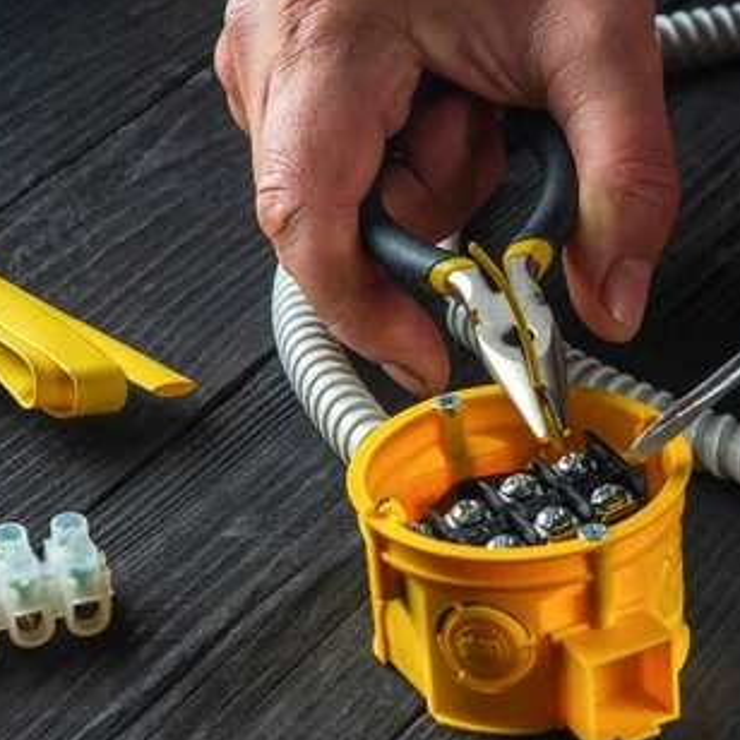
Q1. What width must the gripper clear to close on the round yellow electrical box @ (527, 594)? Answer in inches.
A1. 2.9

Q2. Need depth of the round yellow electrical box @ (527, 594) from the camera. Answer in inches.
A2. 23.7

